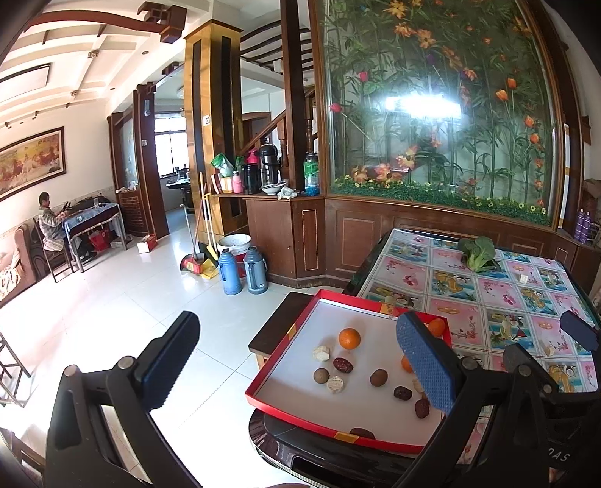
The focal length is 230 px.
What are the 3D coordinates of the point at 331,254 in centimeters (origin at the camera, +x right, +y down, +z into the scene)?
(24.1, 7.8, 177.8)

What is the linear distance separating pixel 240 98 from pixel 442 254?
222.0cm

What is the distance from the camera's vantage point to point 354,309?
427mm

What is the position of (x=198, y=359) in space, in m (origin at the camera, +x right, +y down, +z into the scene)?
(-0.600, 0.679, 1.161)

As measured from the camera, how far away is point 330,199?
1.615 m

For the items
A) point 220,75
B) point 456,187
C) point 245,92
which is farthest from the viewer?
point 245,92

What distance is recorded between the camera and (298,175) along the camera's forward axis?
5.482ft

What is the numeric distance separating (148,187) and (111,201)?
1618mm

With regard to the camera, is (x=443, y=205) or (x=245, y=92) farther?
(x=245, y=92)

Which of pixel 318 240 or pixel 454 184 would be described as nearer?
pixel 454 184

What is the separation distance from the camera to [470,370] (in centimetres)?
5.7

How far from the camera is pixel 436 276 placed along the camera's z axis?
0.540m

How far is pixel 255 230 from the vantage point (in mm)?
1839

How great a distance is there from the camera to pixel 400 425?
0.664 ft

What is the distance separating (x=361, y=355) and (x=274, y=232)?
58.08 inches

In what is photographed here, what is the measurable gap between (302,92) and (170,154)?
4200 millimetres

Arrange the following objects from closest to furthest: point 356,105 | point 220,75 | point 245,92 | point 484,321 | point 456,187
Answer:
point 484,321
point 456,187
point 356,105
point 220,75
point 245,92

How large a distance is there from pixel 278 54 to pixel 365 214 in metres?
3.490

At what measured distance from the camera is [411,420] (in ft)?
0.674

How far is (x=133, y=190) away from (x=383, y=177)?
3.660 m

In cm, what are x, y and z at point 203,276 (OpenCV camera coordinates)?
(-91.9, 30.5, 207.3)

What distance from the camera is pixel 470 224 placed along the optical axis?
47.10 inches
